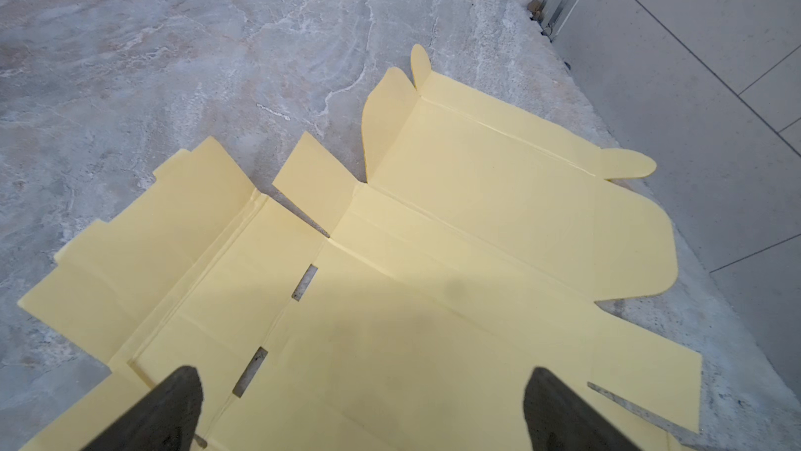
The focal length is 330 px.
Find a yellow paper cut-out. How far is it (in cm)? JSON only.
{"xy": [469, 258], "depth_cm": 19.2}
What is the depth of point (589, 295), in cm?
18.4
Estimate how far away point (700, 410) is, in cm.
17.0
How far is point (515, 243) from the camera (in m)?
0.199
